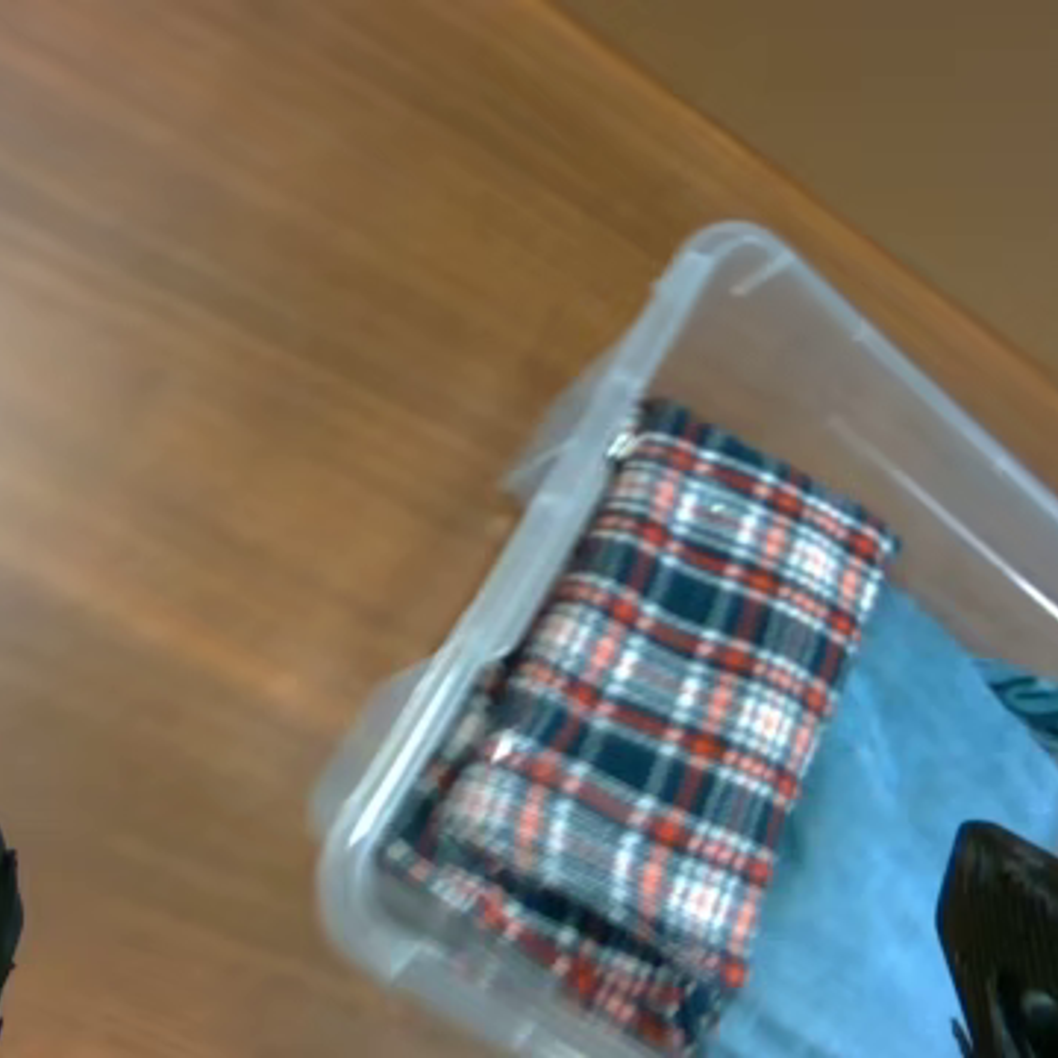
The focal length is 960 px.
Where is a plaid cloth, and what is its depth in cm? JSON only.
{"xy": [598, 818], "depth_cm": 35.2}
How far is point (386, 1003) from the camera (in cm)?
37.8
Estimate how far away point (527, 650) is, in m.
0.37
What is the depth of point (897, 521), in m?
0.42
